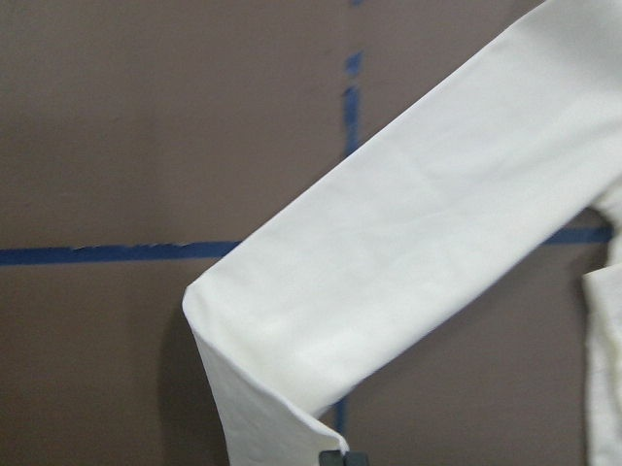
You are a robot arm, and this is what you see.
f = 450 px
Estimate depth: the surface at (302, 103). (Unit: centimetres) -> Around 29.2cm.
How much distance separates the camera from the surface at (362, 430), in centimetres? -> Around 30.0cm.
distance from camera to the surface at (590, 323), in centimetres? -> Around 30.9cm.
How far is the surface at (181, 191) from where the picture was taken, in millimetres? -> Around 289mm.
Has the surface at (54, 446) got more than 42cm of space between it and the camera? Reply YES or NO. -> NO.
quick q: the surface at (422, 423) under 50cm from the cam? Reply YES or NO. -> YES.
